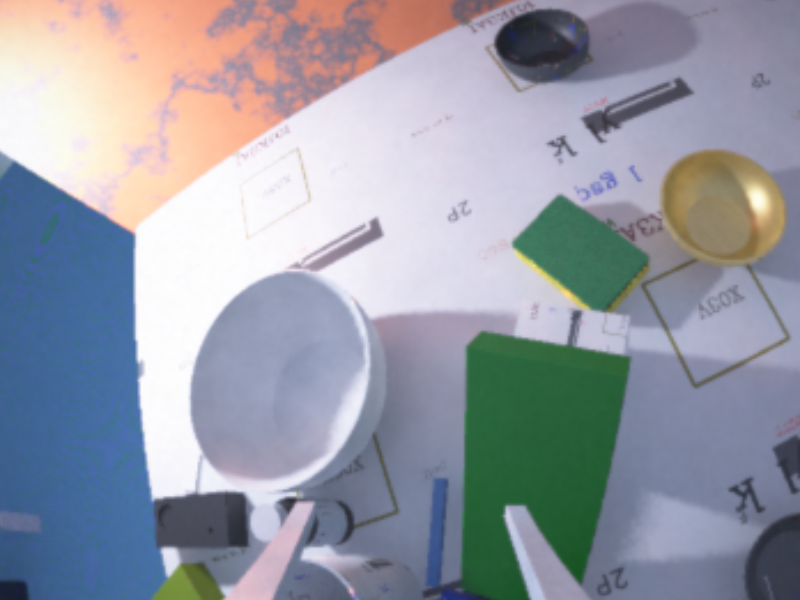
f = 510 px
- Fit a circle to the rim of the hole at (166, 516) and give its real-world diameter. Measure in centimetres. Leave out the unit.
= 3.0
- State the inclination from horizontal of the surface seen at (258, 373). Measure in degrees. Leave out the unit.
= 46
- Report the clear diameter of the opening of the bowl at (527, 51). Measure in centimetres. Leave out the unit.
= 10.5
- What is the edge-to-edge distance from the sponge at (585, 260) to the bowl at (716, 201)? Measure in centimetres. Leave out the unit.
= 2.7
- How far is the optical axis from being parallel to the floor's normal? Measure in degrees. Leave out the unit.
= 33
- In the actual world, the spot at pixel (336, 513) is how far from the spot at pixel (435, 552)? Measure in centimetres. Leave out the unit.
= 9.4
